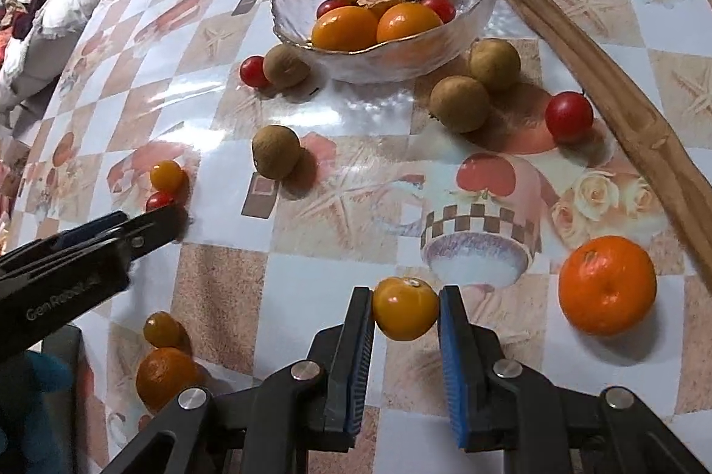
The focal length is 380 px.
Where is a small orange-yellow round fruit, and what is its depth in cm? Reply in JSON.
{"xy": [405, 309], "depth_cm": 10.8}
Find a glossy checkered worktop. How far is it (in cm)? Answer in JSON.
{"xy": [687, 58], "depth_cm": 15.8}
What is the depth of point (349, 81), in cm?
17.5
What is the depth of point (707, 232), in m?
0.123
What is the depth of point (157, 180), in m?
0.192
